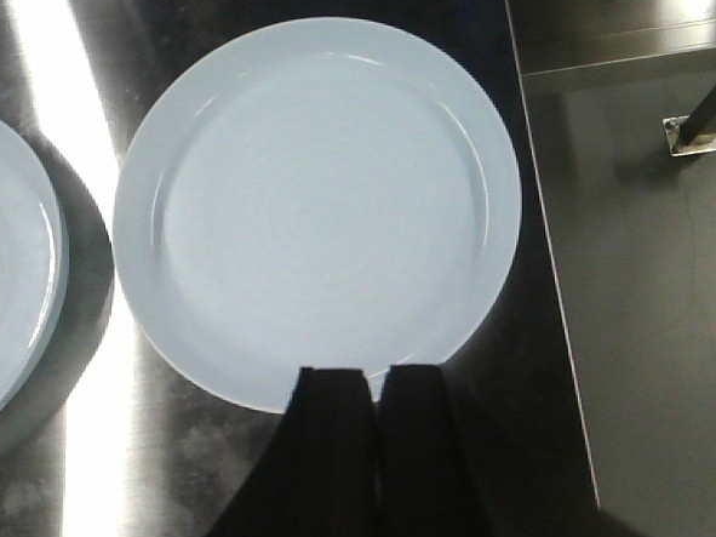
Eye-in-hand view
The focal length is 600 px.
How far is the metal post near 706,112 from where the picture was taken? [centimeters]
Roughly 90.5 cm

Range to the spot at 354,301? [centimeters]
Roughly 27.1 cm

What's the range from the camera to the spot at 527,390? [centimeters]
Roughly 25.7 cm

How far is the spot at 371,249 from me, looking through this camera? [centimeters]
Roughly 27.6 cm

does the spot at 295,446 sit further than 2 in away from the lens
Yep

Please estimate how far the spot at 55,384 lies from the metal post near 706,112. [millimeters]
Roughly 957 mm

